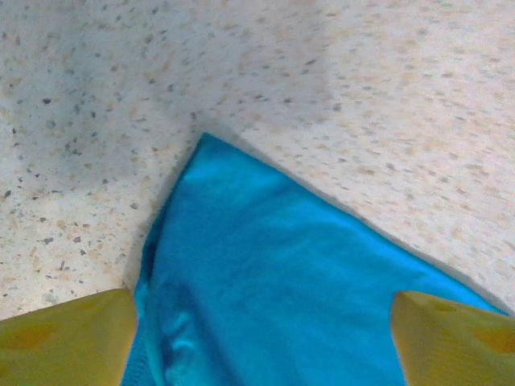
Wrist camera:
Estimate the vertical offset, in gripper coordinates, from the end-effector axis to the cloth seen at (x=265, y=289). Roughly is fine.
Down: 4 cm.
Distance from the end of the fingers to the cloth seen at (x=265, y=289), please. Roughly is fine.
6 cm.
